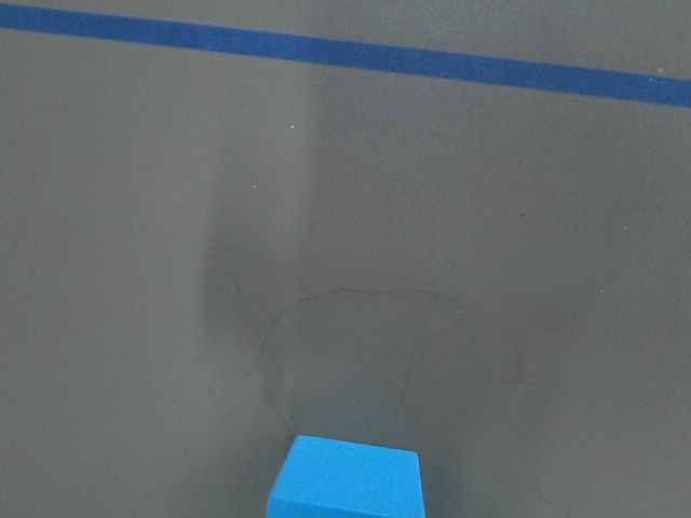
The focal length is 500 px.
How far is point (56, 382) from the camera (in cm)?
21.7
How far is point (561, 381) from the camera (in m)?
0.20
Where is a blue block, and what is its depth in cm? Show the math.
Pixel: (329, 479)
Endpoints: (278, 476), (419, 476)
Span in pixels = 419 - 278 = 141 px
Real span ≈ 5.0 cm
Depth = focal length * real span / span in pixels = 500 * 5.0 / 141 = 17.7 cm
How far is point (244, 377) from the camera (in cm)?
21.0
